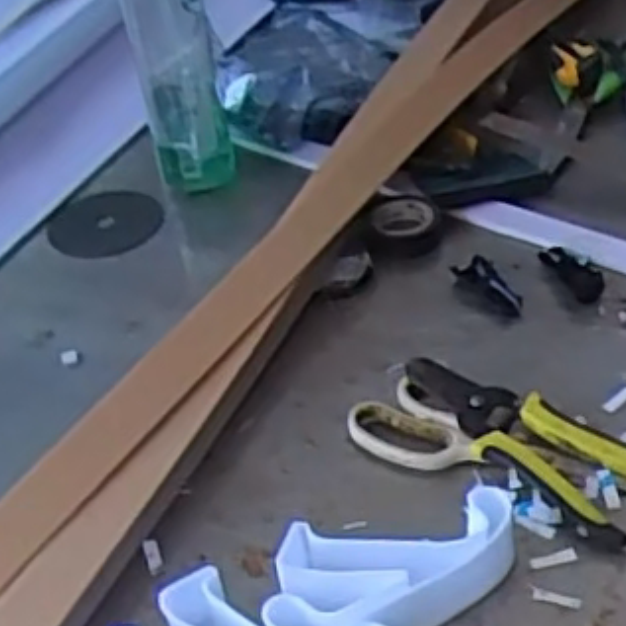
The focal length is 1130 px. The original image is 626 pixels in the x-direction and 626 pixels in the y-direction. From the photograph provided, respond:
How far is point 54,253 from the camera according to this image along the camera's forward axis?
88.4 cm

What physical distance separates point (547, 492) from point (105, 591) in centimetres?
24.8

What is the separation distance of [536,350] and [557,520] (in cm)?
15.0

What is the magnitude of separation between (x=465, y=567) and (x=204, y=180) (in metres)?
0.462

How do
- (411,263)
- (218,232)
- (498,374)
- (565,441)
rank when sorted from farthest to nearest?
1. (218,232)
2. (411,263)
3. (498,374)
4. (565,441)

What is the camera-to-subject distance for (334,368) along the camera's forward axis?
0.743m

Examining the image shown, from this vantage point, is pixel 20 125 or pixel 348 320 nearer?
pixel 348 320

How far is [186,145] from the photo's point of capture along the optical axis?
2.874 feet

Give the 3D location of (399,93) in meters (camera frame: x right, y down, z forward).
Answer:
(0.069, -0.173, 0.893)

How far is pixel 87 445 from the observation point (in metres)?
0.681

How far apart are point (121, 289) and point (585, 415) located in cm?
34.2

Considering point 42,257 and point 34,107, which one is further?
point 34,107

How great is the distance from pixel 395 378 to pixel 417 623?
7.64 inches

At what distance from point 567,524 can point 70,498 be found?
0.285m

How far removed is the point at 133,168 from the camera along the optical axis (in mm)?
937

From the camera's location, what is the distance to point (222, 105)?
37.48 inches

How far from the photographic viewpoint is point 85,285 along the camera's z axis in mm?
828

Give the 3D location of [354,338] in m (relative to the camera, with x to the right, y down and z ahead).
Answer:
(0.028, 0.017, 0.763)

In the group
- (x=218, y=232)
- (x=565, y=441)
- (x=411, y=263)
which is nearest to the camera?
(x=565, y=441)

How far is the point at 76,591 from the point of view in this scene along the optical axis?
61.4cm

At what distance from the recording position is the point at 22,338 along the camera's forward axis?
2.636 feet

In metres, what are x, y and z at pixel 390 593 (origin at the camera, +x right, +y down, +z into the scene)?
(0.037, 0.136, 0.545)
